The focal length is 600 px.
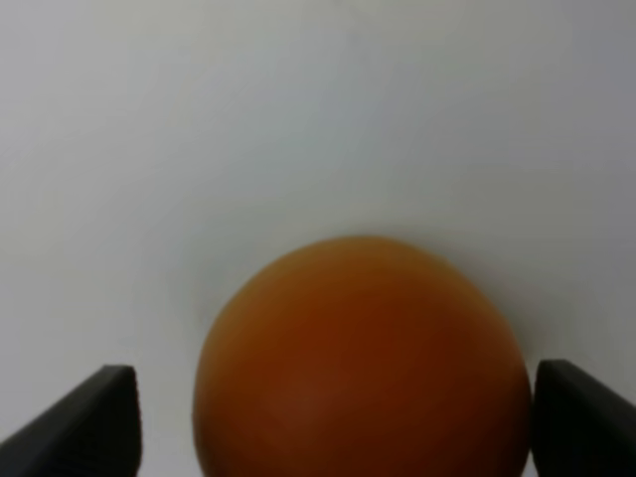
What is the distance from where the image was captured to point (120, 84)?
0.461 feet

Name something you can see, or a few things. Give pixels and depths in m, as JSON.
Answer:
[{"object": "red-orange round fruit", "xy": [362, 359], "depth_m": 0.100}]

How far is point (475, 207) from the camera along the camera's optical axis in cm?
13.9

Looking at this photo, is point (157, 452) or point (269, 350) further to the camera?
point (157, 452)

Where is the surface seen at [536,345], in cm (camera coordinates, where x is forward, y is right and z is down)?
(14.5, 5.3, 2.5)

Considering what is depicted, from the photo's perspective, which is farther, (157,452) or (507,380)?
(157,452)

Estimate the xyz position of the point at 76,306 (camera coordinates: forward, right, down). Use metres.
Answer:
(0.154, -0.061, 0.016)

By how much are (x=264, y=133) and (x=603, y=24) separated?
77 millimetres

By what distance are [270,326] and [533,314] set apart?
70 millimetres

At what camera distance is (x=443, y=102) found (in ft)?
0.442

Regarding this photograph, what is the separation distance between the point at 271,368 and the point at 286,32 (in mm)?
75

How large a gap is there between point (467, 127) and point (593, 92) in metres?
0.027

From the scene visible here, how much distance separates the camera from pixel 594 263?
140 mm

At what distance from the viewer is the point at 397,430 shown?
9.8 centimetres

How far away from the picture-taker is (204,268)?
149 mm

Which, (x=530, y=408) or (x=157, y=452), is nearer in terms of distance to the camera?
(x=530, y=408)

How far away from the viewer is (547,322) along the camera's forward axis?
14.4cm

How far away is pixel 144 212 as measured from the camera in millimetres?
147
